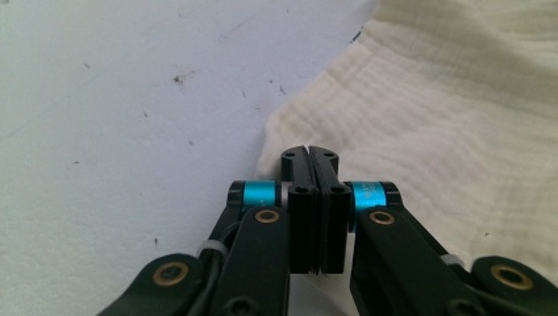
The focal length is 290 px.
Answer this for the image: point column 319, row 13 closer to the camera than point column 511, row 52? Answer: nope
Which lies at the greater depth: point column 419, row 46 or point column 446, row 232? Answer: point column 419, row 46
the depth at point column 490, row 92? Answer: around 13.8 centimetres
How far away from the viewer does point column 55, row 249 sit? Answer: around 11.6 centimetres
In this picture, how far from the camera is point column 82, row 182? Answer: around 13.1 centimetres
